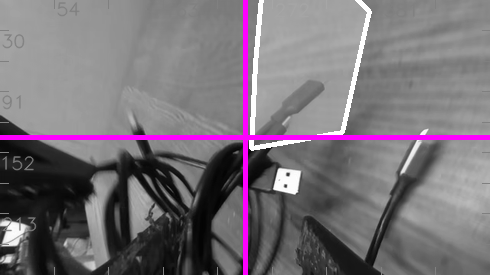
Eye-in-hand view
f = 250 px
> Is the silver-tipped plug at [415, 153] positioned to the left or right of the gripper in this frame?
right
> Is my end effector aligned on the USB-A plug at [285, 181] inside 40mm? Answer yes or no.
yes
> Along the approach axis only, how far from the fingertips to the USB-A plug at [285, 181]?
37mm
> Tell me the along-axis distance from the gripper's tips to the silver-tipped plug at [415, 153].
65mm
